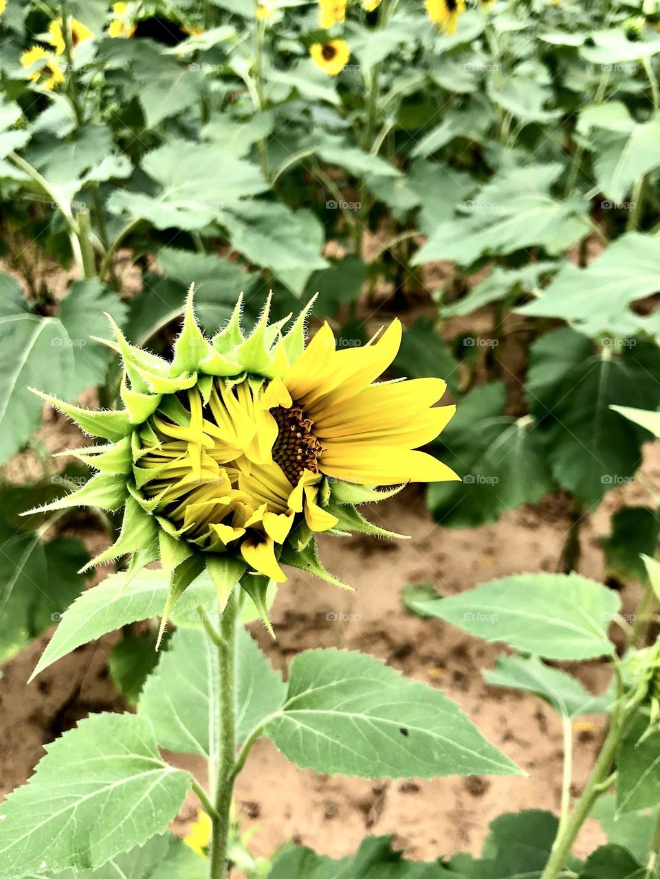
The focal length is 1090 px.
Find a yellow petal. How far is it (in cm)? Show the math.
Pixel: (382, 464)
Edges: (320, 461), (459, 476)
Apparent size = √((459 - 320)² + (476 - 461)²) = 140 px
True size ≈ 4.6 cm
Distance = focal length · true size / apparent size = 1090 · 4.6 / 140 = 35.8 cm
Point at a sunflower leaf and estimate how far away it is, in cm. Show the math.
Pixel: (375, 724)
Edges: (287, 697), (519, 771)
Apparent size = √((519 - 287)² + (771 - 697)²) = 244 px
True size ≈ 9.7 cm
Distance = focal length · true size / apparent size = 1090 · 9.7 / 244 = 43.3 cm
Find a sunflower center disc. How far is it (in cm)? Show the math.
Pixel: (295, 443)
Edges: (288, 408), (297, 483)
Apparent size = √((297 - 288)² + (483 - 408)²) = 76 px
True size ≈ 2.5 cm
Distance = focal length · true size / apparent size = 1090 · 2.5 / 76 = 35.9 cm
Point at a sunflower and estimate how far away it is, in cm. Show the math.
Pixel: (253, 448)
Edges: (49, 505), (449, 406)
Apparent size = √((449 - 49)² + (505 - 406)²) = 412 px
True size ≈ 13.4 cm
Distance = focal length · true size / apparent size = 1090 · 13.4 / 412 = 35.5 cm
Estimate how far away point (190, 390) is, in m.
0.355
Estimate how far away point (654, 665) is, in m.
0.466
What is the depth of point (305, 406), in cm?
36.8
